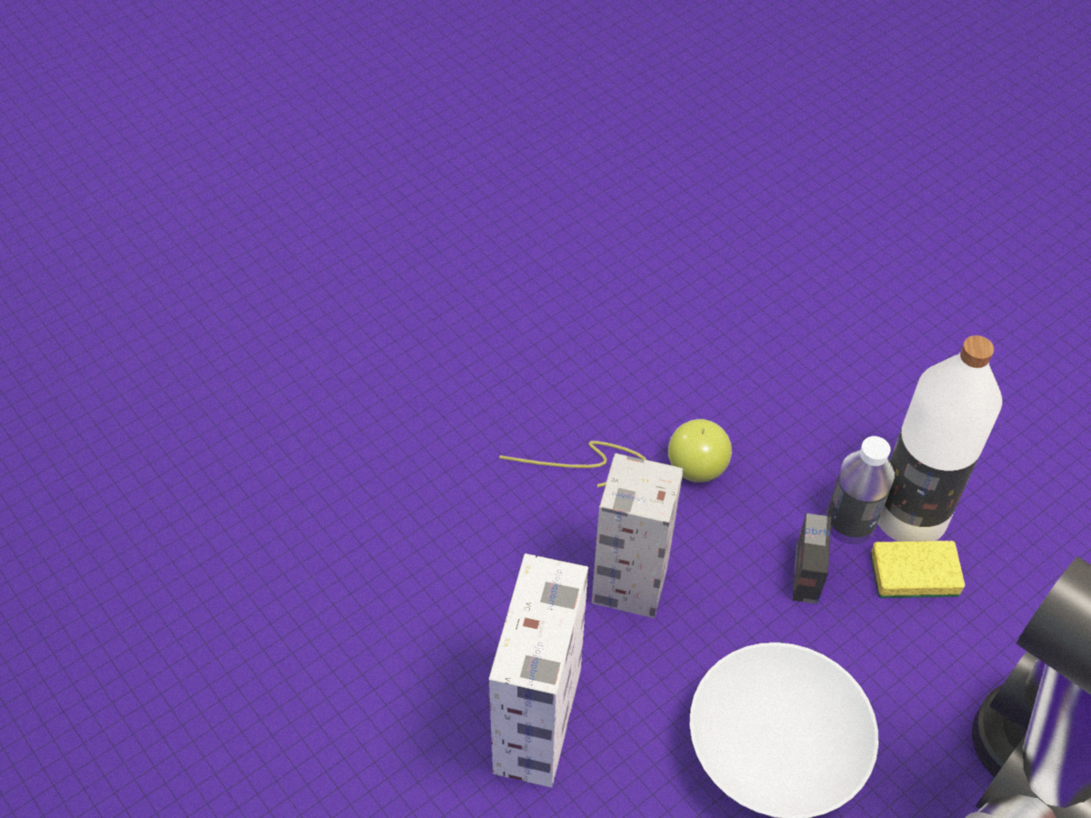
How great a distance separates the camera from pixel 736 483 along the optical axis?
5.545 ft

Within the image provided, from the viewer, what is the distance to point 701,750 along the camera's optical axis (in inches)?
56.63

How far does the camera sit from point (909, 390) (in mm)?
1779

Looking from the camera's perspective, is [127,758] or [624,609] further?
[624,609]

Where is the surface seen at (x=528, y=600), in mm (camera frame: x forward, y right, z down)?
(1339, -16, 182)

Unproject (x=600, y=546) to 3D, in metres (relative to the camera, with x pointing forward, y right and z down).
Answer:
(1.489, 0.058, 0.146)

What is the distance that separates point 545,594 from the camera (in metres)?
1.343

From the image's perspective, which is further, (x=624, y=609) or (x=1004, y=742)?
(x=624, y=609)

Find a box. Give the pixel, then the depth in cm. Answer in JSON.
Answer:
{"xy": [812, 558], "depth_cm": 154.8}

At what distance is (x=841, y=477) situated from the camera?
5.170ft

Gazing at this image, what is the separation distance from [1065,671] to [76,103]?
1.610 metres

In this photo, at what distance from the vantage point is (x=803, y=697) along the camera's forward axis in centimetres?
150.7

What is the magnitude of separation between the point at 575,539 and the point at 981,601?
46.6 cm

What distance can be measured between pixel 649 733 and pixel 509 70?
1088 mm

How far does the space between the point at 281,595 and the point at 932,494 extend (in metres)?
0.737

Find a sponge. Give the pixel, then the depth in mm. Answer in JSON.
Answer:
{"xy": [916, 569], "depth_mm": 1593}

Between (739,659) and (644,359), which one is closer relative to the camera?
(739,659)

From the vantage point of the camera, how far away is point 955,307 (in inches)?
73.39

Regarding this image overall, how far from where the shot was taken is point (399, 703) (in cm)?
151.3
